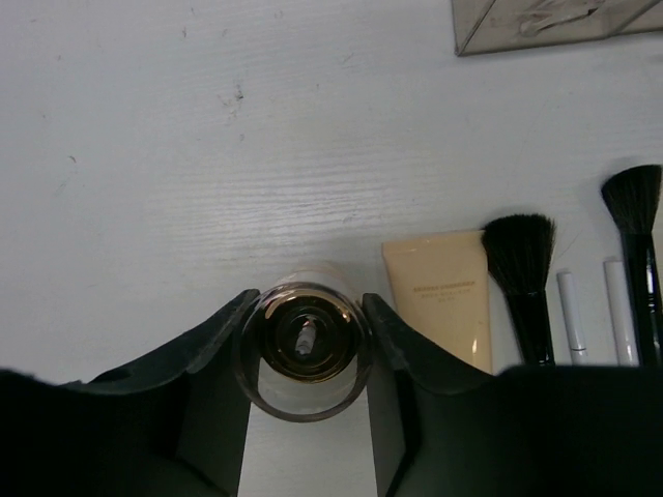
* **deeper object, the small upright bottle at [303, 343] vs the surface at [104, 30]:** The surface at [104, 30]
* **distance the small upright bottle at [303, 343] to the surface at [465, 106]:** 167mm
* **which nearer the surface at [465, 106] or the surface at [433, 363]:** The surface at [433, 363]
